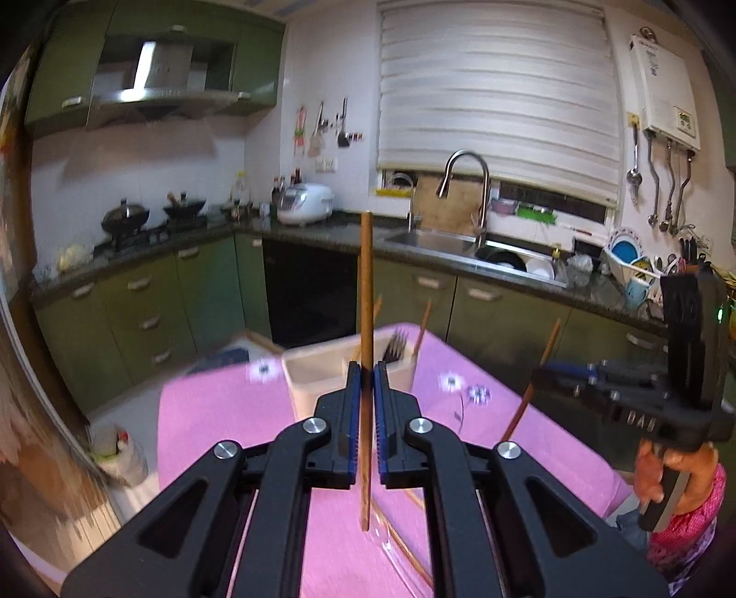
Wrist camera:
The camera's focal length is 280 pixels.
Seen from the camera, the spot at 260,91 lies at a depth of 144.3 cm.
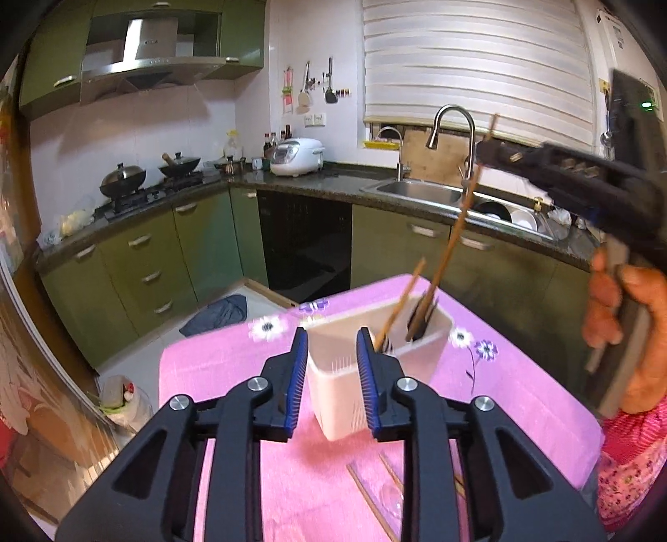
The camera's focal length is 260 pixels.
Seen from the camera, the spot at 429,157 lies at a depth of 120.0 cm.
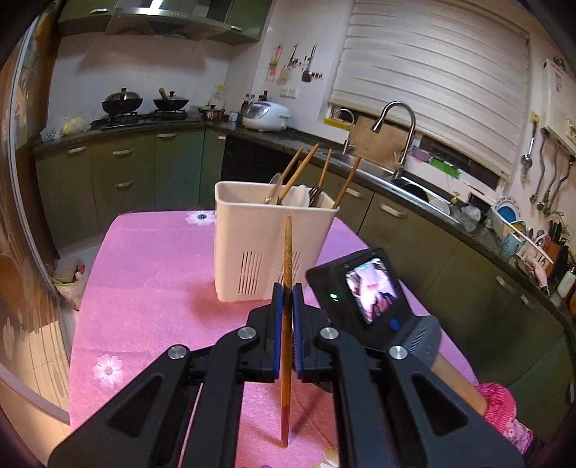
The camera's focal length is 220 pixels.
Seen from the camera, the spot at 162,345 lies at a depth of 21.4 cm.
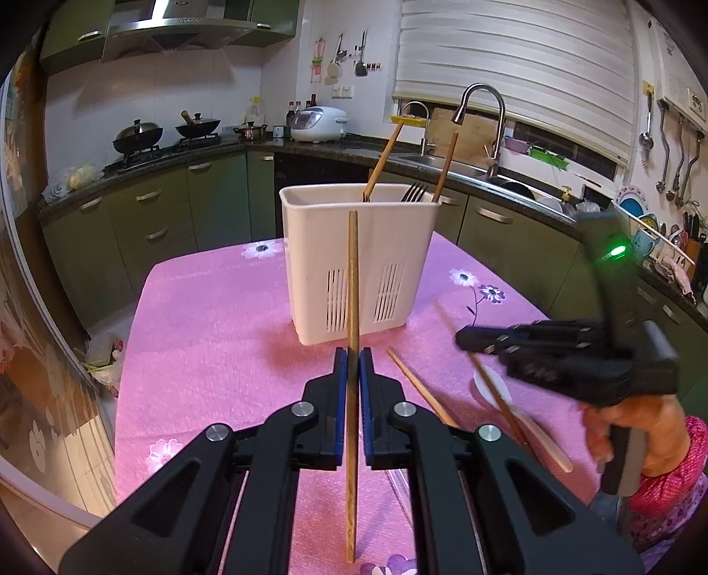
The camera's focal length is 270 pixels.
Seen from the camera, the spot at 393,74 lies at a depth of 123.3 cm.
